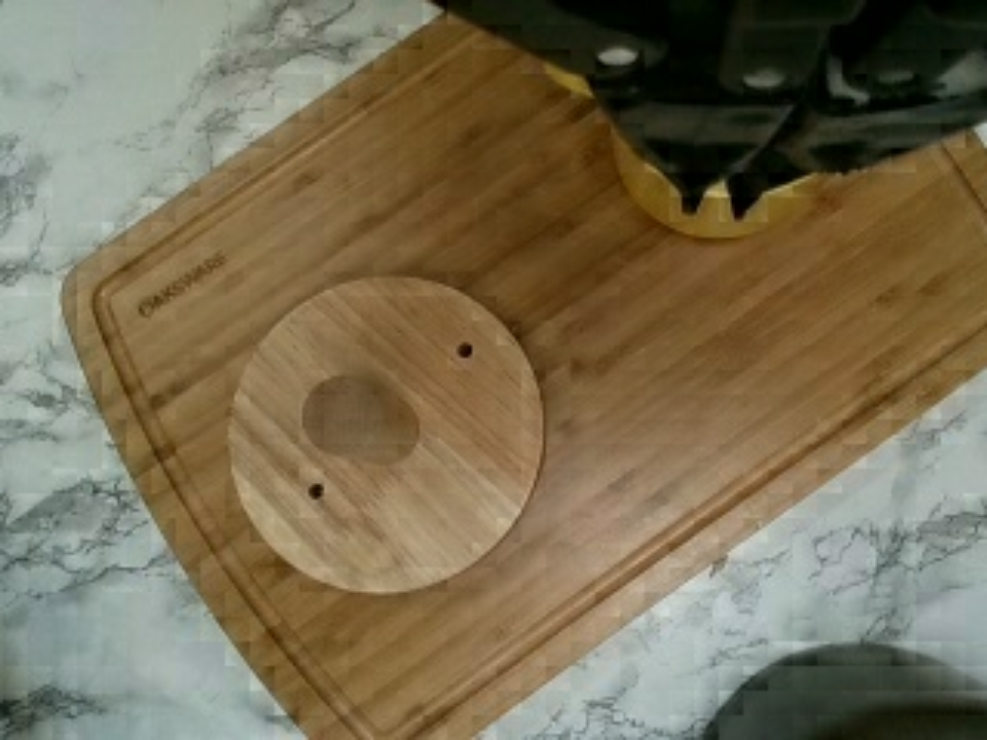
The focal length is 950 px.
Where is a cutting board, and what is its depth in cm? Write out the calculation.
Pixel: (741, 383)
Opposite edges: (372, 65), (723, 553)
Apparent size = √((723 − 372)² + (553 − 65)²) = 601 px
Physical size ≈ 29.5 cm
Distance from the camera = focal length × physical size ÷ apparent size = 950 × 29.5 ÷ 601 = 46.6 cm
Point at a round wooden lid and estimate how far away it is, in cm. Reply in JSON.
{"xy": [387, 433], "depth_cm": 37.7}
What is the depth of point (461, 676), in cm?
43.1
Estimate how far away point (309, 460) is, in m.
0.425
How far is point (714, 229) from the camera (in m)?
0.443
